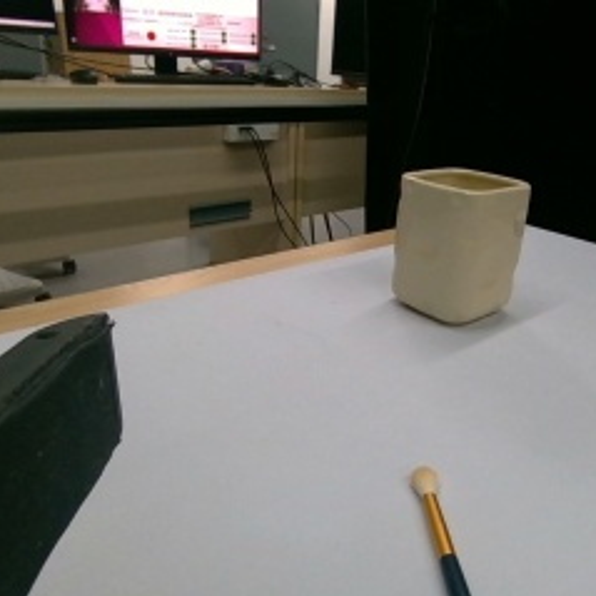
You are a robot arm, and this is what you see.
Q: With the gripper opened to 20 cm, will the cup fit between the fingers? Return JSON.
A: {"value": true}
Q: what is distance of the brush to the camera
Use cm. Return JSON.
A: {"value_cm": 23.1}
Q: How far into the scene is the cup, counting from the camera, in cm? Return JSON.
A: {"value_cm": 39.6}
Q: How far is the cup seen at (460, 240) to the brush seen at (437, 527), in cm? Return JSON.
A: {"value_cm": 22.3}
